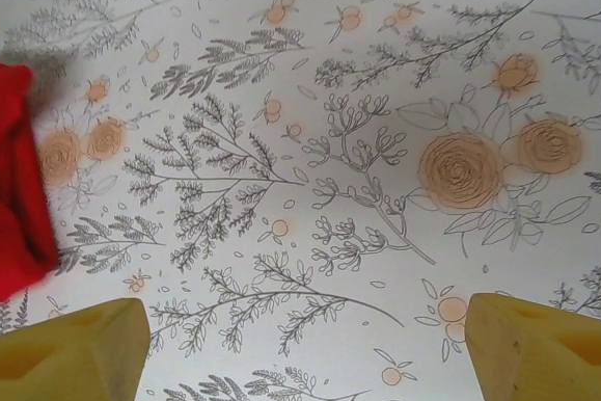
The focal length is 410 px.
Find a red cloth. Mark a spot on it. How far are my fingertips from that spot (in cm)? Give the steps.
Where the fingertips would meet: at (307, 315), depth ≈ 9.3 cm
Red cloth: at (11, 248), depth ≈ 23.7 cm
Forward = object depth - fingertip depth = 23.7 - 9.3 = 14.4 cm
Right of the fingertips ≈ -17.3 cm
Down from the fingertips ≈ 1.7 cm
Distance = √(forward² + right² + down²) = √(14.4² + (-17.3)² + 1.7²) = 22.6 cm
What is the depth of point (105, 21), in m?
0.292
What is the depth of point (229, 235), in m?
0.228
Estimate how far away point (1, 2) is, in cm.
33.3
